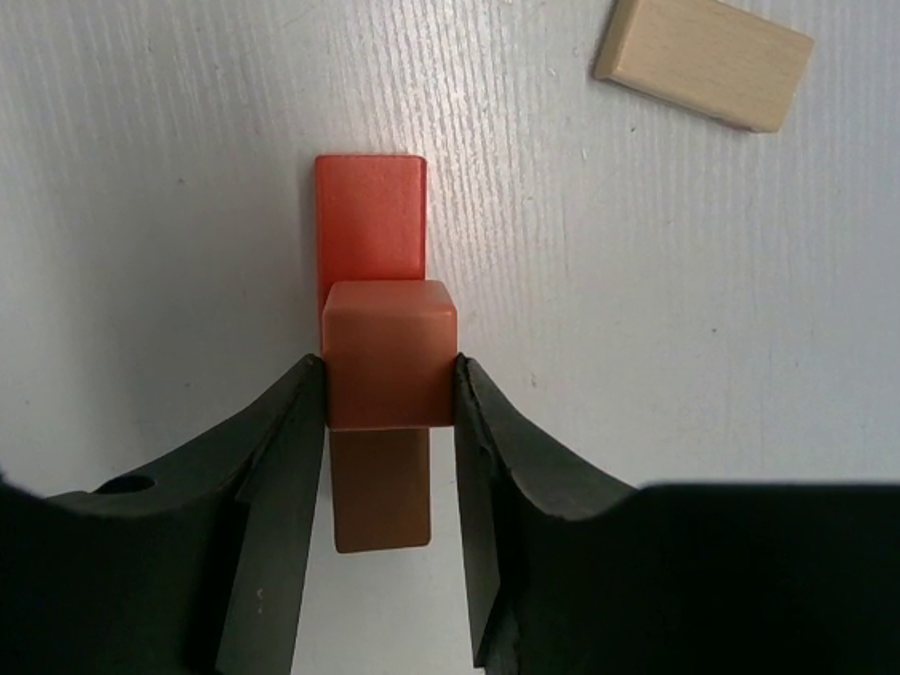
### If this photo were printed on thin paper and held up to a light, would the tan bar located at (702, 51) look to the left or right of the orange-red bar located at (370, 219) when seen from the back?
Left.

### Suppose the pink-orange cube located at (389, 352) is centered in the frame; which way should the camera turn to center the tan bar located at (702, 51) instead, left or right?
Right.

### If the photo is rotated 90 degrees clockwise, which ends up farther left: the orange-red bar located at (370, 219) or the pink-orange cube located at (389, 352)?
The pink-orange cube.

